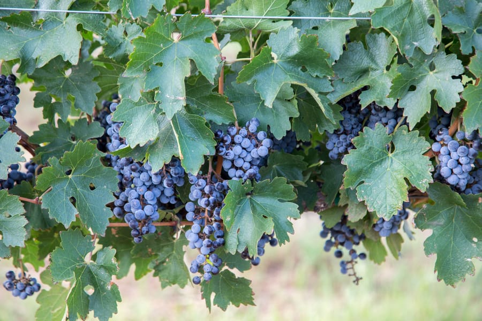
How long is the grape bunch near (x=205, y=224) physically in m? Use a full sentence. The longest measurement of the grape bunch near (x=205, y=224) is around 0.159 metres.
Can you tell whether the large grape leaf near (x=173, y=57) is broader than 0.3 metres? Nope
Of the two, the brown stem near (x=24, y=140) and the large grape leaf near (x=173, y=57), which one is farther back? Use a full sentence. Of the brown stem near (x=24, y=140) and the large grape leaf near (x=173, y=57), the one sitting further away is the brown stem.
